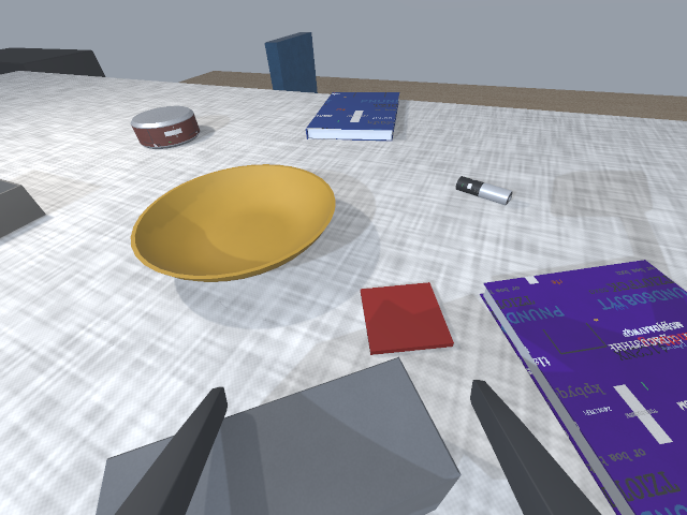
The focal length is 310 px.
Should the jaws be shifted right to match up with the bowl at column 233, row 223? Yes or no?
no
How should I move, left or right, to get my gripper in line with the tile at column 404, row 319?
right
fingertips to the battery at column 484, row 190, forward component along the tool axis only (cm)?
21.3 cm
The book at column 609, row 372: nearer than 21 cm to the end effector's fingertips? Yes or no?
yes
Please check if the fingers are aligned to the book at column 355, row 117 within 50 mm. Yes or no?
no
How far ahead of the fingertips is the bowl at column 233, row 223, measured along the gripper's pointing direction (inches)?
7.7 in
